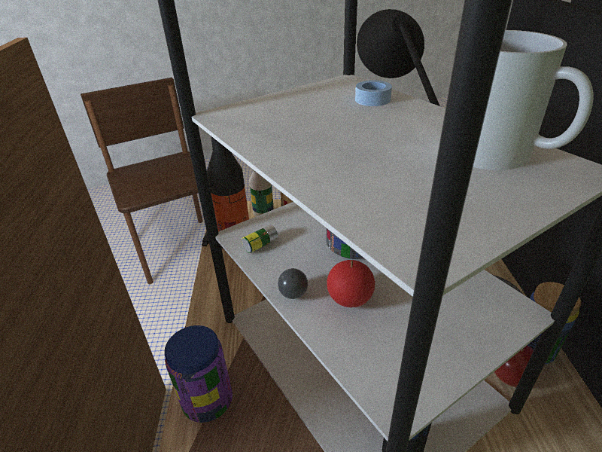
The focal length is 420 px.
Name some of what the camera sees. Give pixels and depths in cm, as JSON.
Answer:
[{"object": "bottle", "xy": [260, 194], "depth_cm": 102.0}, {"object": "battery", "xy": [259, 238], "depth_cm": 62.5}, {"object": "jar", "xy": [199, 373], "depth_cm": 56.6}]

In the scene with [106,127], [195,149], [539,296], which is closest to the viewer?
[195,149]

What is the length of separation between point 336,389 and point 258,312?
216mm

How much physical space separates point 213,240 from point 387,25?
1.804ft

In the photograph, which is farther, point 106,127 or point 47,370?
point 106,127

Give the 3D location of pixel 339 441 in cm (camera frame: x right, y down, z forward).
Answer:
(5.5, 30.8, 59.9)

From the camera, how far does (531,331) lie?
19.59 inches

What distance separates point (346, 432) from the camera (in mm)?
610

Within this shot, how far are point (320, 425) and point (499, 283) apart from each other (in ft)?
1.072

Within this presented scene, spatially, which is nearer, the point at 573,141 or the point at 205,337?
the point at 205,337

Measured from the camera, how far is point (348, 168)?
42.4 centimetres

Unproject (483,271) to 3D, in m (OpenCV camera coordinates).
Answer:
(0.254, 0.063, 0.583)

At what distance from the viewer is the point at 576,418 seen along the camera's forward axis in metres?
0.621

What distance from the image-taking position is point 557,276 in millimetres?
794

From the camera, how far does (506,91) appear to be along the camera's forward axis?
0.366 meters

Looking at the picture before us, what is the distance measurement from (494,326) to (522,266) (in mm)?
478

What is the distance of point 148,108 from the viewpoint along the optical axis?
204.5cm

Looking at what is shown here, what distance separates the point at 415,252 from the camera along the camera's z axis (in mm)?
316
